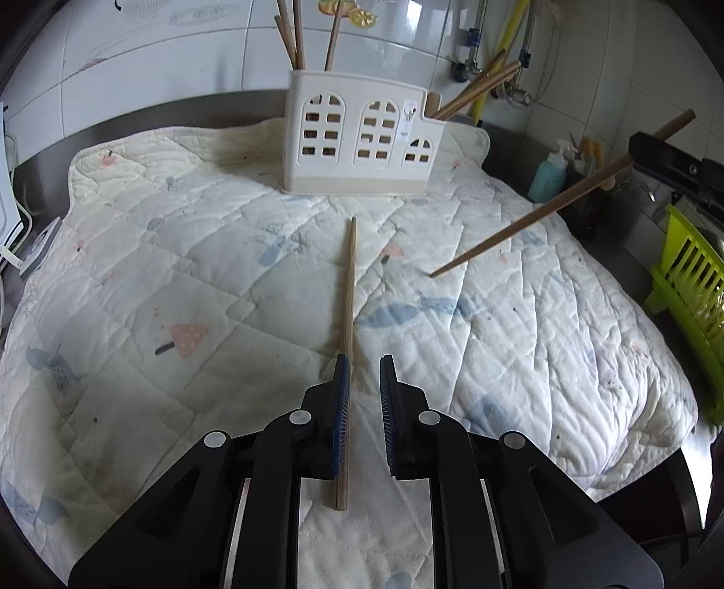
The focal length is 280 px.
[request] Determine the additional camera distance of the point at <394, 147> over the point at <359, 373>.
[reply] 13.9 cm.
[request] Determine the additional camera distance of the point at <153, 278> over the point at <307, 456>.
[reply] 10.5 cm.
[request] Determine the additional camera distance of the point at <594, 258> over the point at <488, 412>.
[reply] 21.1 cm.
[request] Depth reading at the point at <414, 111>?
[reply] 26.4 cm.
